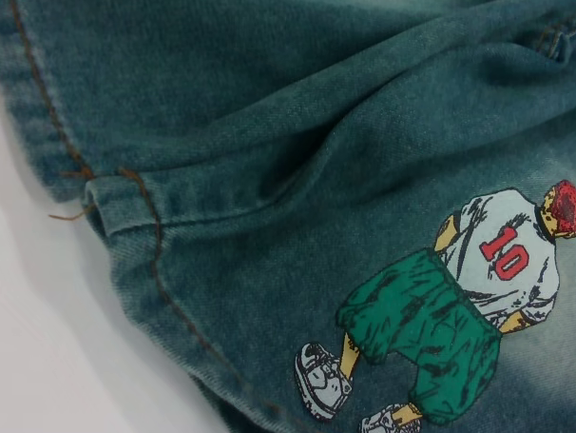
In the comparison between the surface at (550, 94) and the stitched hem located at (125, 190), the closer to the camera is the stitched hem located at (125, 190).
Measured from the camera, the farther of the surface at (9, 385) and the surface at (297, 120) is the surface at (297, 120).
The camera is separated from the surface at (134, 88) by 21.8 cm.
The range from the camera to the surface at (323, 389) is 20.5 cm.
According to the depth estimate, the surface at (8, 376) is 17.2 cm from the camera.
